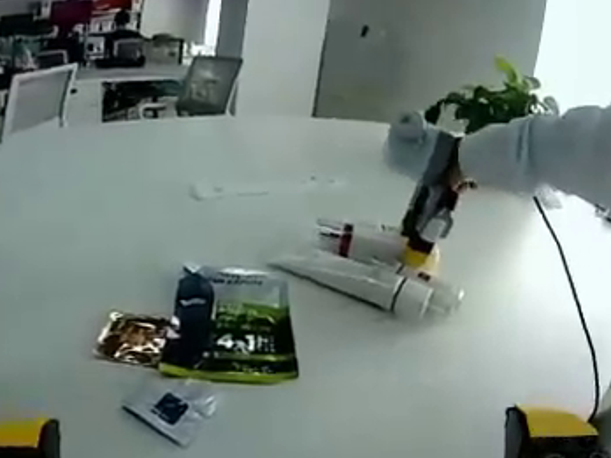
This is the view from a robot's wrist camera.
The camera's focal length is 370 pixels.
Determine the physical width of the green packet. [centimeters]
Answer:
11.2 cm.
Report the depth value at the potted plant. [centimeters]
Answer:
91.5 cm.
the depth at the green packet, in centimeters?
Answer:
33.3 cm.
